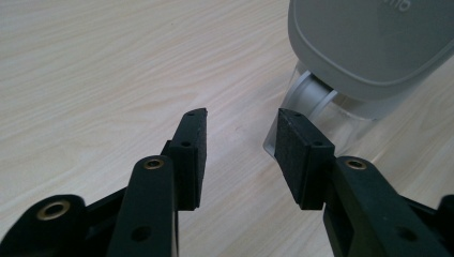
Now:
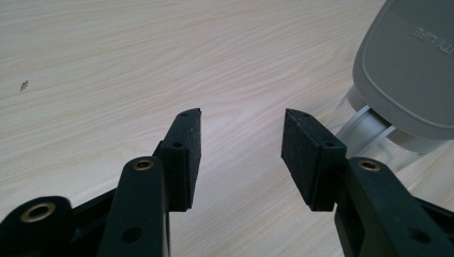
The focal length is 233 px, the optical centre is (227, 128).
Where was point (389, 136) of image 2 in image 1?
[337, 103]
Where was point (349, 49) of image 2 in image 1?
hidden
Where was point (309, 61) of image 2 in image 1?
[273, 36]
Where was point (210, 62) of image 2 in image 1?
[164, 46]
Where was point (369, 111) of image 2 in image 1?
[311, 77]
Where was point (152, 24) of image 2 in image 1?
[101, 10]
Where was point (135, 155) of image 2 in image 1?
[78, 151]
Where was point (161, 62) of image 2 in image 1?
[110, 50]
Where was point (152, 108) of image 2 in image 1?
[99, 99]
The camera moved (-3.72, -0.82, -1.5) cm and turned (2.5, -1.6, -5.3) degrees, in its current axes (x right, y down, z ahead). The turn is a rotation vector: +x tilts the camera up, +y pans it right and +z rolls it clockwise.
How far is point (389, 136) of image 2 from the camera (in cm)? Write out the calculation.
Match in image 1: (337, 103)
Lens distortion: small
Without the rotation = (337, 103) rotated by (-2.5, 1.6, 5.3) degrees = (346, 124)
Shift in x = 346 − 389 = -43 px
Pixels from centre = 346 − 227 = 119 px
Depth = (focal length × move right − pixels from centre × move ahead) ÷ shift = (233 × (-3.72) − 119 × (-1.5)) ÷ (-43) = (-866.76 − (-178.5)) ÷ (-43) = -688.26 ÷ (-43) = 16.0 cm
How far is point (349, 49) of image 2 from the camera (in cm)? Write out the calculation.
Match in image 1: hidden, so can't triangulate
Depth by eye ≈ 36.9 cm
